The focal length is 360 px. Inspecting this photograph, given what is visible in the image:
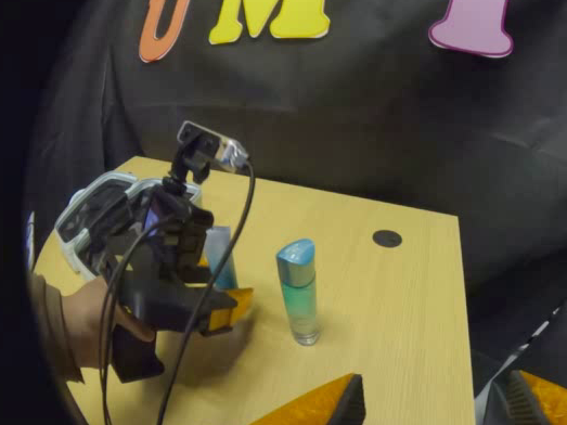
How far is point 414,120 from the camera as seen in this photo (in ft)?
2.048

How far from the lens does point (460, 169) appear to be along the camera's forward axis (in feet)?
2.069

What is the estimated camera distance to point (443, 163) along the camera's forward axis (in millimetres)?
639

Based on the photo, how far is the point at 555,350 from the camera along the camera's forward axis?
0.674 metres

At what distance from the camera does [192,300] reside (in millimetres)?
302

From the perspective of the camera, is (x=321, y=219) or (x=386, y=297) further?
(x=321, y=219)

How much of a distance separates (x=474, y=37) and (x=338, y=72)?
27.9cm

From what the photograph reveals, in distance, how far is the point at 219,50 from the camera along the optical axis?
75.0 centimetres

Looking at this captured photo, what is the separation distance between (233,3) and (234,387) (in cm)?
84.3

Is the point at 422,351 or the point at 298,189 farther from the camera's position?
the point at 298,189

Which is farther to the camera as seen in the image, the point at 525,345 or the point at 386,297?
the point at 525,345

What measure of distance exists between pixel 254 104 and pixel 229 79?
103 millimetres

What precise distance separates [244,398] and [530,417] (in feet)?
1.120

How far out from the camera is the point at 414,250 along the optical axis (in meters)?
0.571

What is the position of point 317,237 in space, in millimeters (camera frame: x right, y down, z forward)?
(62, 53, 626)

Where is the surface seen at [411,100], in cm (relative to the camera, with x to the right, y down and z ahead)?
(23.4, -25.6, 60.7)

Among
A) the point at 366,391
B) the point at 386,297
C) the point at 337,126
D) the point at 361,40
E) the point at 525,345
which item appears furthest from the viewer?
the point at 525,345

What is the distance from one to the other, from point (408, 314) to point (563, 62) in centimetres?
61.2

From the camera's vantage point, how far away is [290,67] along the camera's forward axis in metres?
0.686

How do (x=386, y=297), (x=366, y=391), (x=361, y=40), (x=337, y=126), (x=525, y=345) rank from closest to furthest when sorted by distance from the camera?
(x=366, y=391) < (x=386, y=297) < (x=361, y=40) < (x=337, y=126) < (x=525, y=345)

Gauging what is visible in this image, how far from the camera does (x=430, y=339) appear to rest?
1.276 feet

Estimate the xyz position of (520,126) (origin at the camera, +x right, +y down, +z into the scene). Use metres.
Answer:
(0.447, -0.206, 0.530)

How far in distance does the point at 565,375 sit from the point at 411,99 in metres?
0.957
